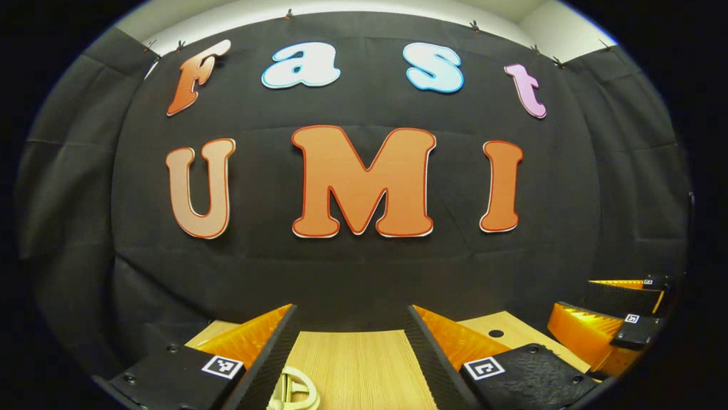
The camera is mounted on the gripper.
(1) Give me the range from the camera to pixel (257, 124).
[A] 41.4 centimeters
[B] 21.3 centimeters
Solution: A
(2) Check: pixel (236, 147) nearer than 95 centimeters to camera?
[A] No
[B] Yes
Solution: B
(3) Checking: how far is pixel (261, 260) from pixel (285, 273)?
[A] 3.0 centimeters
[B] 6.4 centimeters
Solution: B
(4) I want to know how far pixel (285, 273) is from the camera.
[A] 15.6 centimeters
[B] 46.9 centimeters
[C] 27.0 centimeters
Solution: B
